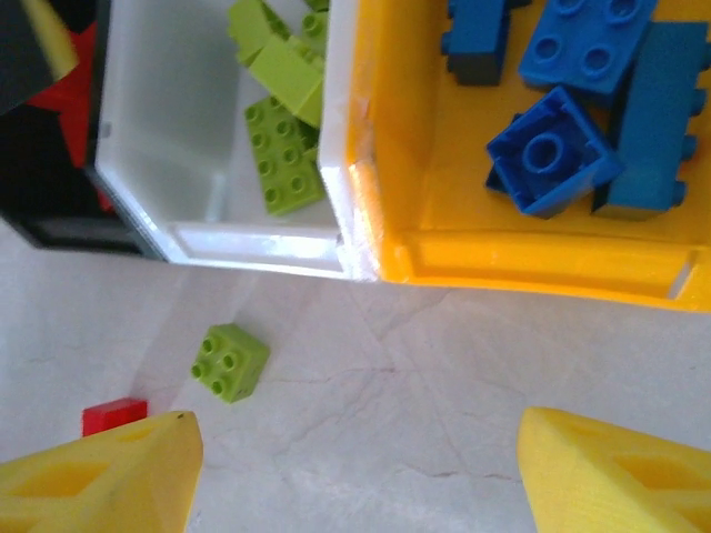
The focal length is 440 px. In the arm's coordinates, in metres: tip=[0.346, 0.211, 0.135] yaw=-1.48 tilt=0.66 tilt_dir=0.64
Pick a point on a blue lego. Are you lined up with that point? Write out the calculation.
Blue lego: pixel (650, 138)
Where the gripper would land if lowered straight down: (453, 363)
Gap right in the picture: about 0.076 m
Gap up in the picture: about 0.083 m
Picture right, in the arm's axes = (cos(yaw), sin(yaw)) = (cos(-1.48), sin(-1.48)) = (0.091, -0.996)
Picture up, in the arm's axes = (-sin(yaw), cos(yaw)) = (0.996, 0.091)
Move = gap right * picture right + gap up * picture up = 0.076 * (0.091, -0.996) + 0.083 * (0.996, 0.091) = (0.090, -0.068) m
Target = tip + move = (0.346, 0.211) + (0.090, -0.068) = (0.436, 0.143) m
Length of the move = sqrt(0.090^2 + (-0.068)^2) = 0.113 m
Lined up (within 0.02 m)? 0.113 >= 0.02, so no
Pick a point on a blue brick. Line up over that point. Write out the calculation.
Blue brick: pixel (586, 41)
Where the gripper would land if lowered straight down: (453, 363)
Gap right in the picture: about 0.057 m
Gap up in the picture: about 0.113 m
Picture right, in the arm's axes = (cos(yaw), sin(yaw)) = (cos(-1.48), sin(-1.48)) = (0.091, -0.996)
Picture up, in the arm's axes = (-sin(yaw), cos(yaw)) = (0.996, 0.091)
Move = gap right * picture right + gap up * picture up = 0.057 * (0.091, -0.996) + 0.113 * (0.996, 0.091) = (0.118, -0.046) m
Target = tip + move = (0.346, 0.211) + (0.118, -0.046) = (0.464, 0.165) m
Length of the move = sqrt(0.118^2 + (-0.046)^2) = 0.127 m
Lined up to begin with (within 0.02 m)? 0.127 >= 0.02, so no
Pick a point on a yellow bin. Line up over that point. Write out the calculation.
Yellow bin: pixel (420, 128)
Where the gripper would land if lowered straight down: (453, 363)
Gap right in the picture: about -0.006 m
Gap up in the picture: about 0.103 m
Picture right, in the arm's axes = (cos(yaw), sin(yaw)) = (cos(-1.48), sin(-1.48)) = (0.091, -0.996)
Picture up, in the arm's axes = (-sin(yaw), cos(yaw)) = (0.996, 0.091)
Move = gap right * picture right + gap up * picture up = -0.006 * (0.091, -0.996) + 0.103 * (0.996, 0.091) = (0.102, 0.015) m
Target = tip + move = (0.346, 0.211) + (0.102, 0.015) = (0.448, 0.226) m
Length of the move = sqrt(0.102^2 + 0.015^2) = 0.103 m
Lined up to begin with (within 0.02 m)? 0.103 >= 0.02, so no
